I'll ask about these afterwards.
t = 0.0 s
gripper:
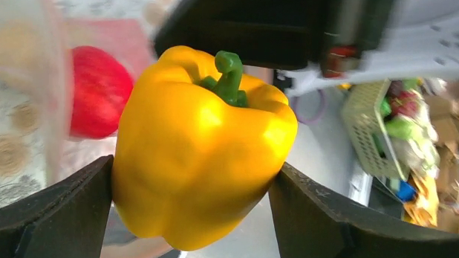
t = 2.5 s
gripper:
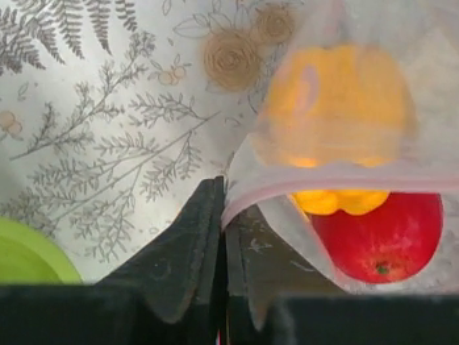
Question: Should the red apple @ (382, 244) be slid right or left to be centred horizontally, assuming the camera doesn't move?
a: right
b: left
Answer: b

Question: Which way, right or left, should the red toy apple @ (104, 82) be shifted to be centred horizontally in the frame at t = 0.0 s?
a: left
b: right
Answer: b

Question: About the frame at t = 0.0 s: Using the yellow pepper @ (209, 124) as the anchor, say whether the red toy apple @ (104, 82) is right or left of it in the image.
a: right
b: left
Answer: b

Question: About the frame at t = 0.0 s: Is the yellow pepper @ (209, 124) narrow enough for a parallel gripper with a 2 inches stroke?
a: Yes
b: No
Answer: b

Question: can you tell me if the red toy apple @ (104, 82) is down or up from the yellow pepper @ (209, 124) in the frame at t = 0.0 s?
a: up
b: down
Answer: a

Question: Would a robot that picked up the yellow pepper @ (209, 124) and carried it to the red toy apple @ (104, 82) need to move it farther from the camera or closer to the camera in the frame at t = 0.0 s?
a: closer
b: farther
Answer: b

